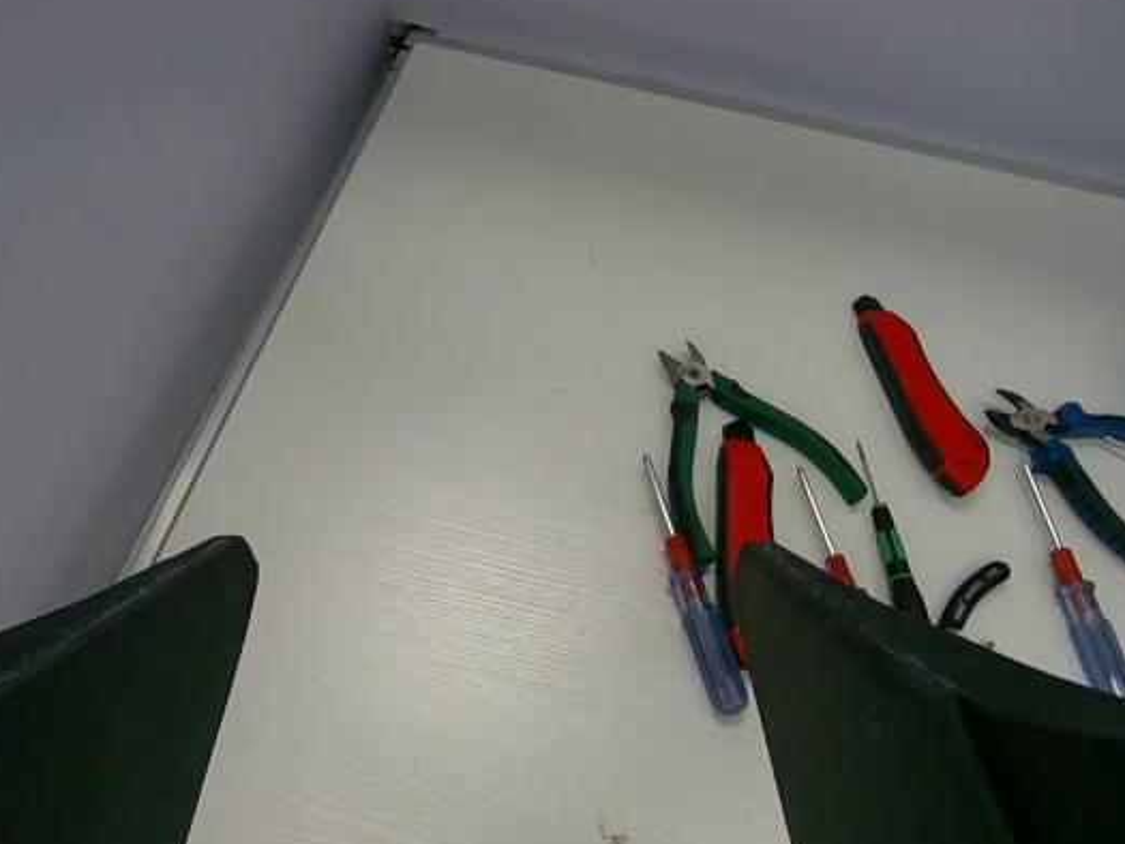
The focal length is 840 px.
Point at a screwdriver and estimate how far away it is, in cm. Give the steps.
Pixel: (701, 620)
Opposite edges: (644, 455), (735, 713)
Apparent size = √((735 − 644)² + (713 − 455)²) = 274 px
Real size ≈ 15.6 cm
Distance = focal length × real size / apparent size = 840 × 15.6 / 274 = 47.8 cm
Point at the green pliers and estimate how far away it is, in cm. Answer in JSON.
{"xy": [693, 378], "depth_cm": 53.7}
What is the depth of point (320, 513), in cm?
48.8
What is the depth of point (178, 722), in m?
0.119
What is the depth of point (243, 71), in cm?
51.1
